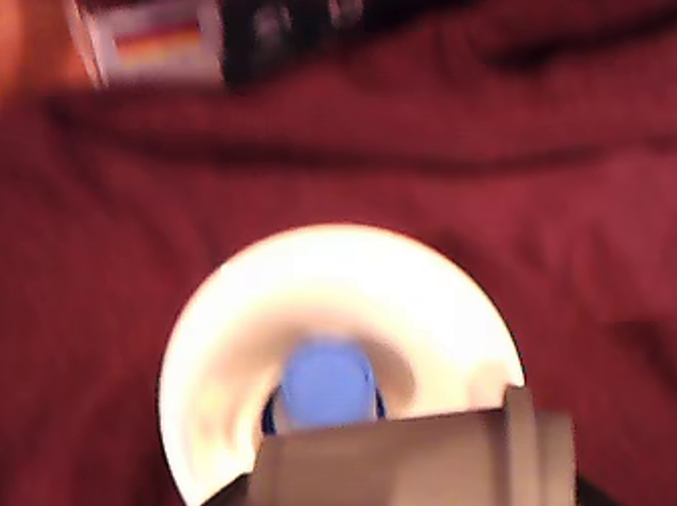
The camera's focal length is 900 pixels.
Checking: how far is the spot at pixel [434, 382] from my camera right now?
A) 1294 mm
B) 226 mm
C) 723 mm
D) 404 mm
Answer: B
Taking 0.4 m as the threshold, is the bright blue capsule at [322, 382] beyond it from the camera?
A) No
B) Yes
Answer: A
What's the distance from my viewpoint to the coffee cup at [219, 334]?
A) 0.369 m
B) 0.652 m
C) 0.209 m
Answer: C
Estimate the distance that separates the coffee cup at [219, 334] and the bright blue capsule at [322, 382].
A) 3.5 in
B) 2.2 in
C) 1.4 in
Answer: C
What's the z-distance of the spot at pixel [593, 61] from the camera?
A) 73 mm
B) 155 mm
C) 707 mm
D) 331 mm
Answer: D
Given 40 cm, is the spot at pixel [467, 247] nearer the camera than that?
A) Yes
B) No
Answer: A
